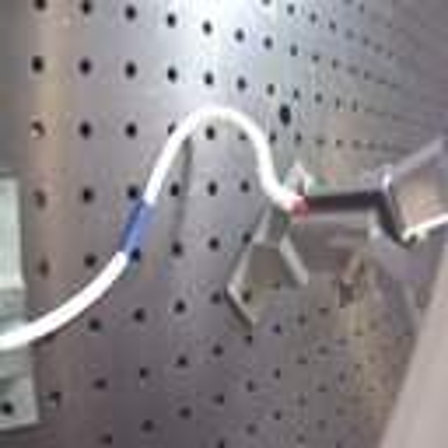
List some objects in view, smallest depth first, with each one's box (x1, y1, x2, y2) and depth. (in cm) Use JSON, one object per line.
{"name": "gray metal bracket", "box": [0, 178, 38, 430], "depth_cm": 15.0}
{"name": "white cable", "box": [0, 105, 304, 350], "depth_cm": 15.5}
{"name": "gray metal bracket", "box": [228, 161, 308, 326], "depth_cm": 22.8}

